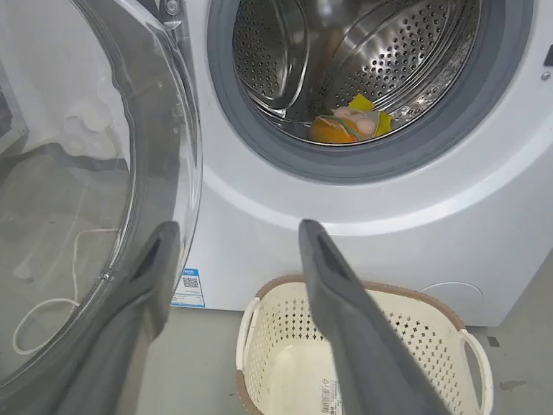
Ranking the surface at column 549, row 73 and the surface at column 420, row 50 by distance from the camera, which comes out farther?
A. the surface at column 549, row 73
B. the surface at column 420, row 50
B
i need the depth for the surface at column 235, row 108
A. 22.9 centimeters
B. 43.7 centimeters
B
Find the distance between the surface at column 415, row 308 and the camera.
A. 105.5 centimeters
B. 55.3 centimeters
B
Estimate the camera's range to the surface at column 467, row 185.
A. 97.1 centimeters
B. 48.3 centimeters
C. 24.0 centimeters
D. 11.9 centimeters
B
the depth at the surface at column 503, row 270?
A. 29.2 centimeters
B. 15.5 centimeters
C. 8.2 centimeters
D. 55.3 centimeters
D
